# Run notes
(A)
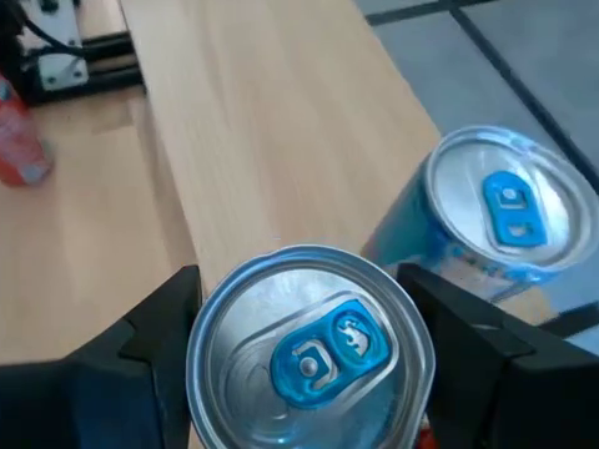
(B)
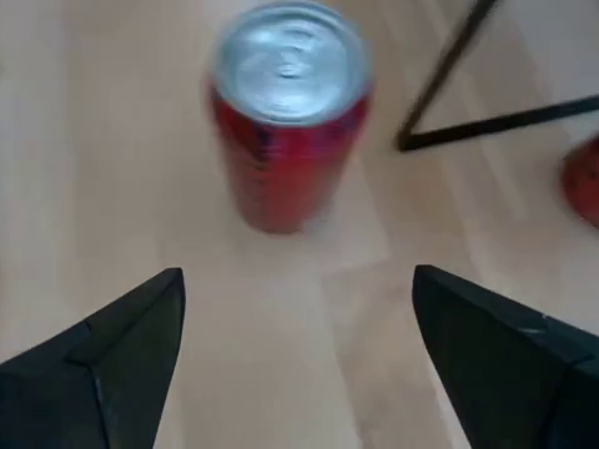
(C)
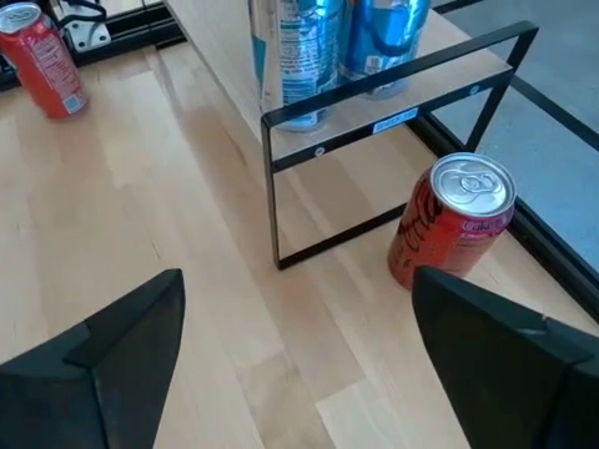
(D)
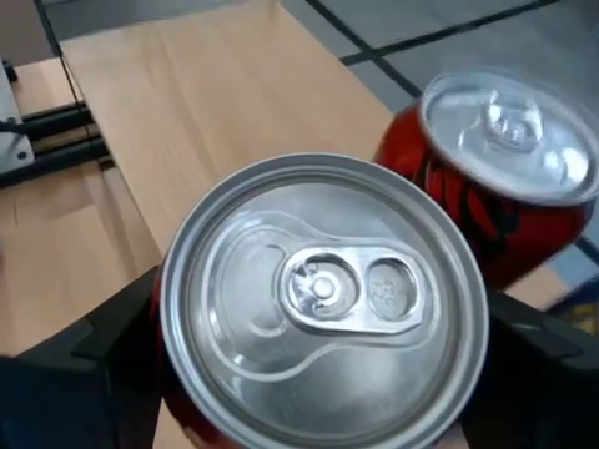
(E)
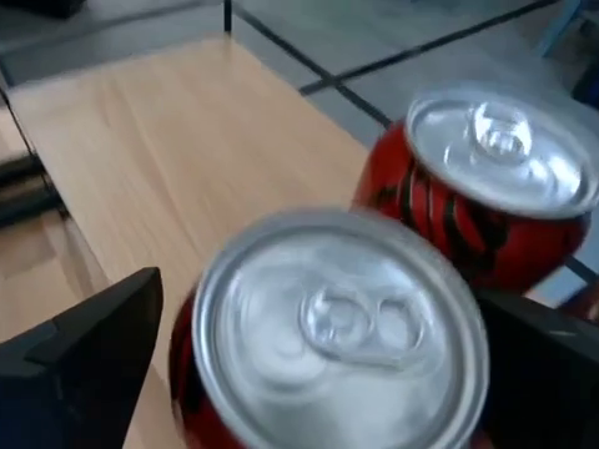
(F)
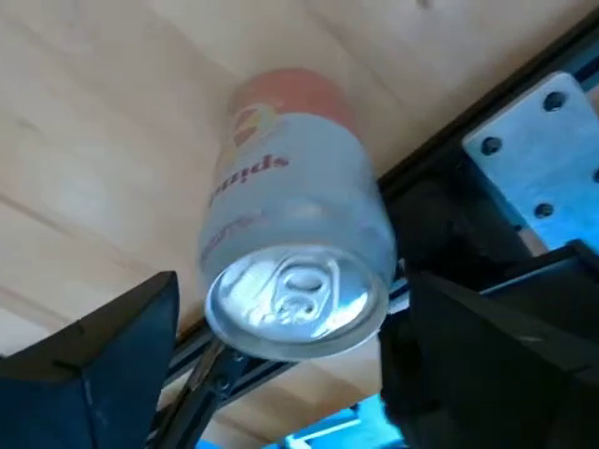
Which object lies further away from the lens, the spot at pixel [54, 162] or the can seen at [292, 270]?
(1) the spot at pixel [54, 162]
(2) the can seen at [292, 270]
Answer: (1) the spot at pixel [54, 162]
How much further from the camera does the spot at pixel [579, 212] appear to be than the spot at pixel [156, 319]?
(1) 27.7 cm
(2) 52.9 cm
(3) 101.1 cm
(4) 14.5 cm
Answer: (4) 14.5 cm
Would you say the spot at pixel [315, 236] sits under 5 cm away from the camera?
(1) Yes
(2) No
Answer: (2) No
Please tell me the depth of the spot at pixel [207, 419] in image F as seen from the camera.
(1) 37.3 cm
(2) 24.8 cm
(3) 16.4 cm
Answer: (2) 24.8 cm
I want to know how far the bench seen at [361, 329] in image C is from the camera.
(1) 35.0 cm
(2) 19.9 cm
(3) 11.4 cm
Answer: (1) 35.0 cm
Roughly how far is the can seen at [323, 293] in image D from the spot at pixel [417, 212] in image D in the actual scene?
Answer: 2.7 cm
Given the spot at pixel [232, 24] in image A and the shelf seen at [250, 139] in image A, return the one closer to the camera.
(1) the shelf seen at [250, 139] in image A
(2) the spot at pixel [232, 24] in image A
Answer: (1) the shelf seen at [250, 139] in image A
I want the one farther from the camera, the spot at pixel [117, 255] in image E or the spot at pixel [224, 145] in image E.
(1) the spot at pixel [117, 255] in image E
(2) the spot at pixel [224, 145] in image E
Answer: (2) the spot at pixel [224, 145] in image E
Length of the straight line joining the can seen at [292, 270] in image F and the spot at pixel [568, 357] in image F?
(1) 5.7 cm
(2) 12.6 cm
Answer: (1) 5.7 cm
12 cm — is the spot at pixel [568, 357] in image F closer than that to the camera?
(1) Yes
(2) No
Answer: (1) Yes
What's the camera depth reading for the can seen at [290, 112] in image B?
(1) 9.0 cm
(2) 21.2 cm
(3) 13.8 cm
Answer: (3) 13.8 cm
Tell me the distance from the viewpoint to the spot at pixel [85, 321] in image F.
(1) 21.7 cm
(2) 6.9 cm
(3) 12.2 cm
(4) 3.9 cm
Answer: (2) 6.9 cm
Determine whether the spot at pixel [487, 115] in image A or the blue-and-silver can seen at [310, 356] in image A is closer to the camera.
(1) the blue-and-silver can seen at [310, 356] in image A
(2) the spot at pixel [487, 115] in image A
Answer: (1) the blue-and-silver can seen at [310, 356] in image A
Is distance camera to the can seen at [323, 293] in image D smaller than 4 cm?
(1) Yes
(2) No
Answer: (2) No
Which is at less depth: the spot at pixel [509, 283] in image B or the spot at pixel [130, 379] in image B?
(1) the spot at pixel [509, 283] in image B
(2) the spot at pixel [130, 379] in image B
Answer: (2) the spot at pixel [130, 379] in image B
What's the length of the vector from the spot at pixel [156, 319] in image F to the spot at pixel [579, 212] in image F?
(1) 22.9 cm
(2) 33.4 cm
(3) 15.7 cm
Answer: (1) 22.9 cm
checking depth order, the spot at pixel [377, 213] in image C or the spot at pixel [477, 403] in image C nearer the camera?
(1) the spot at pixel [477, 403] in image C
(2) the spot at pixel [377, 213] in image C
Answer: (1) the spot at pixel [477, 403] in image C
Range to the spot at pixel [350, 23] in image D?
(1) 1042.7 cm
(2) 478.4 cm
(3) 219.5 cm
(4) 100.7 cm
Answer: (3) 219.5 cm
